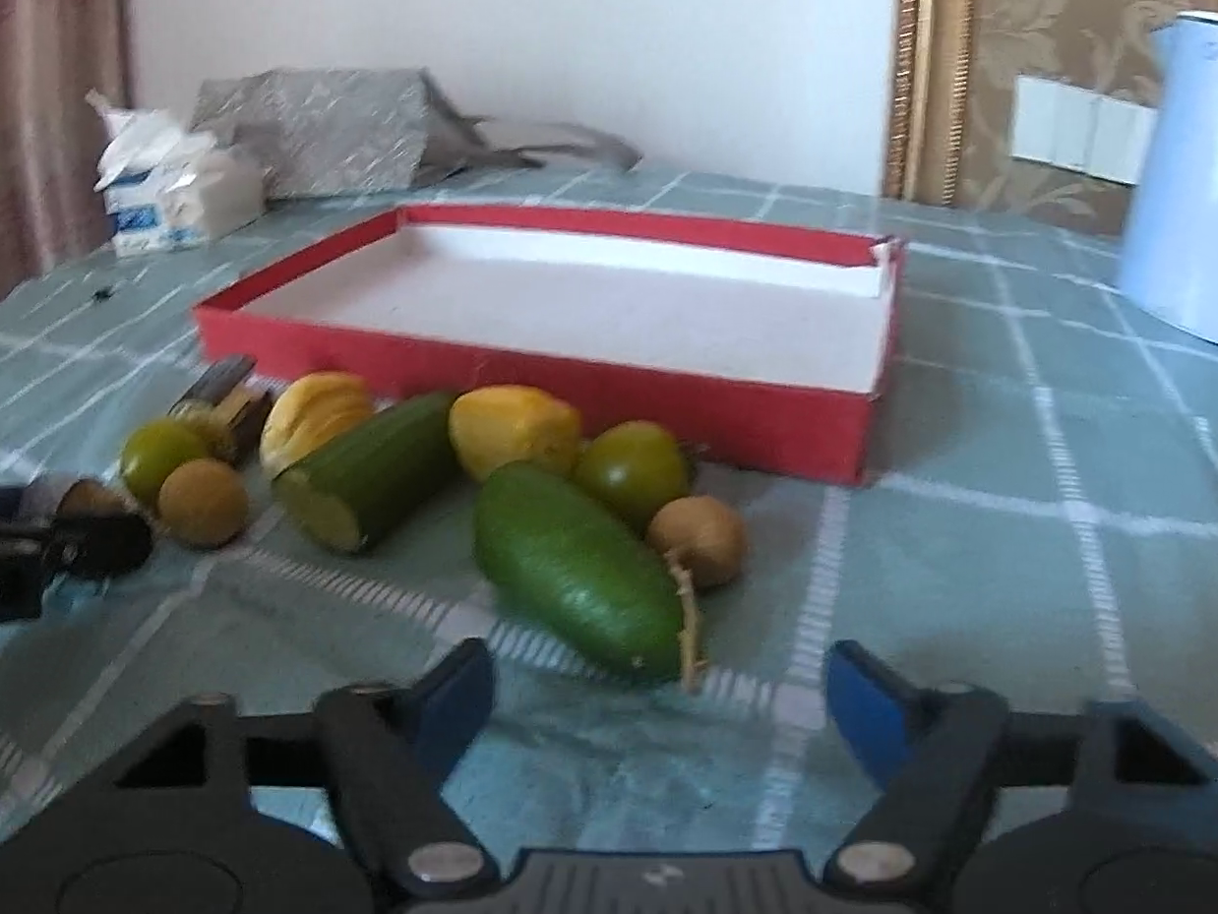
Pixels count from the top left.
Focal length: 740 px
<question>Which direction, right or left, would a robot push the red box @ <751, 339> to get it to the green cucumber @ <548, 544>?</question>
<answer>left</answer>
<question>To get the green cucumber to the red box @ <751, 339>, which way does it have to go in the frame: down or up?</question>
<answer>up</answer>
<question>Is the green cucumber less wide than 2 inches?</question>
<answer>yes</answer>
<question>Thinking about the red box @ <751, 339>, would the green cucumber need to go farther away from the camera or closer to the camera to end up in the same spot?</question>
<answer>farther</answer>
